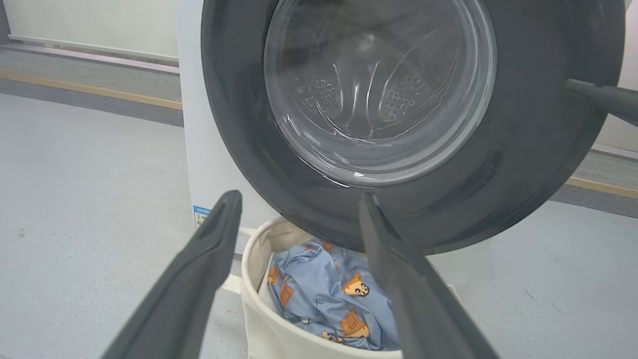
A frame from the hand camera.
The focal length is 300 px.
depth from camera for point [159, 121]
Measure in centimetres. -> 128.2 centimetres.
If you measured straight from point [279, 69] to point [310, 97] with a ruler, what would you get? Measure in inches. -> 2.7 inches.
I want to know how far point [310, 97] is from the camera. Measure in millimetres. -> 505 millimetres.
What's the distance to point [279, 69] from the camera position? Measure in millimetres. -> 478 millimetres.
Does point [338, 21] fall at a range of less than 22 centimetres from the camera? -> No.
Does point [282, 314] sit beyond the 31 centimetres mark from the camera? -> Yes.
